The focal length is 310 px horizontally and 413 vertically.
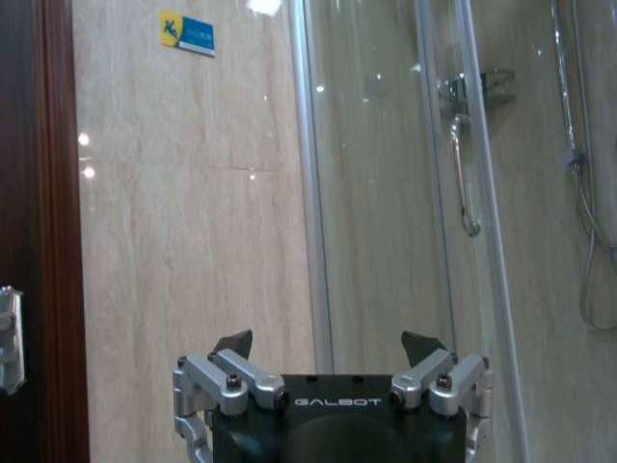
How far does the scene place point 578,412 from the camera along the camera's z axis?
1.027 meters

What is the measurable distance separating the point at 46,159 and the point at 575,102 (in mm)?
1432

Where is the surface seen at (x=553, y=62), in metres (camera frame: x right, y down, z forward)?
(0.827, -0.447, 1.097)

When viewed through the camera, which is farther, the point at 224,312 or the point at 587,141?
the point at 587,141

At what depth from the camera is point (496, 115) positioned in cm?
123.3

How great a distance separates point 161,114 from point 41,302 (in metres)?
0.349

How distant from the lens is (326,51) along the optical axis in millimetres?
841

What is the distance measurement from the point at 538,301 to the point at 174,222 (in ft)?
3.965

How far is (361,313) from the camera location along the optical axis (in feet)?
2.380

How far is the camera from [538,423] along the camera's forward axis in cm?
111.3

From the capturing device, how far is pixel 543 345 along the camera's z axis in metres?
1.112

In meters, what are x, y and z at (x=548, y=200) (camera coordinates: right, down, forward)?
(0.820, -0.090, 1.111)

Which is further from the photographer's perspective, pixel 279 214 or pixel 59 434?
pixel 279 214

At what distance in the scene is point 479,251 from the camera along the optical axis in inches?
20.52

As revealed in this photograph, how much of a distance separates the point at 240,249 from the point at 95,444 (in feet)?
1.274

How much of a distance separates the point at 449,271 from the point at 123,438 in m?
0.643

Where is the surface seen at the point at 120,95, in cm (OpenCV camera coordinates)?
(-40.2, -21.5, 64.6)

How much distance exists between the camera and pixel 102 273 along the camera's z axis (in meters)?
0.597

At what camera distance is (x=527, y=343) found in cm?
115.1

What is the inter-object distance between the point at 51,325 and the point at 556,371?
141.0 centimetres

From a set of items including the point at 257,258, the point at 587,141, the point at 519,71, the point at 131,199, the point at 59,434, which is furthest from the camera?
the point at 519,71

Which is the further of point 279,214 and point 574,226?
point 574,226

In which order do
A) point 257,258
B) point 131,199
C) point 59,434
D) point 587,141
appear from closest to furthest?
point 59,434 < point 131,199 < point 257,258 < point 587,141
